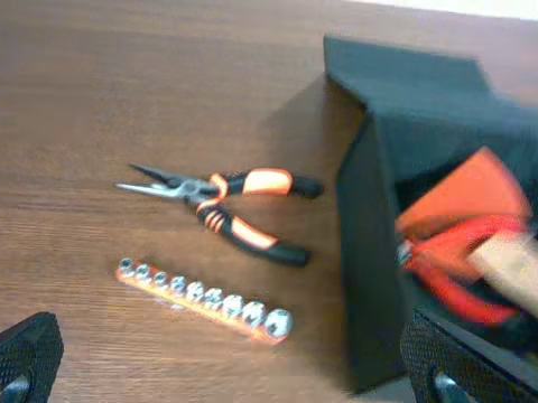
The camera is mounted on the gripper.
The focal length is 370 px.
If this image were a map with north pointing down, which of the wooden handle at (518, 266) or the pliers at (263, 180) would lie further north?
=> the wooden handle
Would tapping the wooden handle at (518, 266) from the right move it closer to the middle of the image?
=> yes
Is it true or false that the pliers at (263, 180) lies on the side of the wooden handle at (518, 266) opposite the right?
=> true
